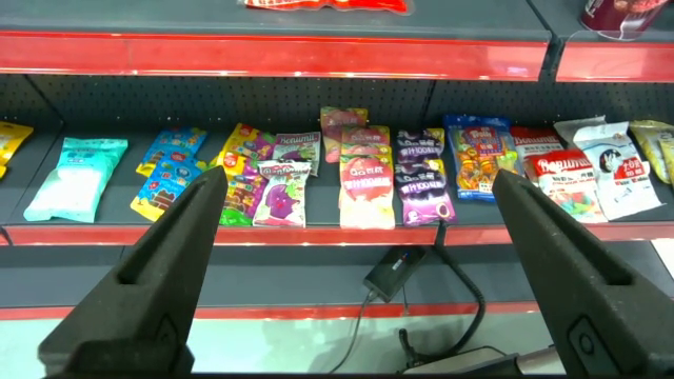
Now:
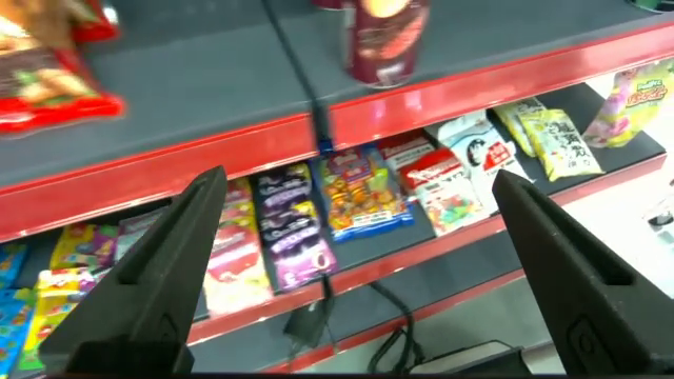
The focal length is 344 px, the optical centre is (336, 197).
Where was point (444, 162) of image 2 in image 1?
[576, 160]
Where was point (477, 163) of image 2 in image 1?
[609, 170]
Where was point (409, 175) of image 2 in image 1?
[538, 162]
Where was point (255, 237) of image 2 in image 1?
[391, 174]
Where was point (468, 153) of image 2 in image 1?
[600, 159]
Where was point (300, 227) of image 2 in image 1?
[429, 179]
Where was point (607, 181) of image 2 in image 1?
out of view
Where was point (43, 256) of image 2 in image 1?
[219, 142]
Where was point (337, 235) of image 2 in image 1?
[462, 193]
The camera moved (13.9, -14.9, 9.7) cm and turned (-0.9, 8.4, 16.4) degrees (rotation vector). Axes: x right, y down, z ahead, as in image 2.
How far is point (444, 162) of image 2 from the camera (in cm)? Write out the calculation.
In image 1: (576, 160)
Lens distortion: small
Without the rotation = (576, 160) rotated by (0.9, -8.4, -16.4) degrees = (490, 103)
Disparity in y = 103 − 162 = -59 px
Pixels from centre = 103 − 197 = -94 px
Depth = (focal length × move down − pixels from centre × move ahead) / disparity = (344 × (-14.9) − (-94) × 9.7) / (-59) = (-5125.6 − (-911.8)) / (-59) = -4213.8 / (-59) = 71.4 cm
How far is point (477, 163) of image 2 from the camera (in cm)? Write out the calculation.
In image 1: (609, 170)
Lens distortion: small
Without the rotation = (609, 170) rotated by (0.9, -8.4, -16.4) degrees = (519, 105)
Disparity in y = 105 − 163 = -58 px
Pixels from centre = 105 − 197 = -92 px
Depth = (focal length × move down − pixels from centre × move ahead) / disparity = (344 × (-14.9) − (-92) × 9.7) / (-58) = (-5125.6 − (-892.4)) / (-58) = -4233.2 / (-58) = 73.0 cm
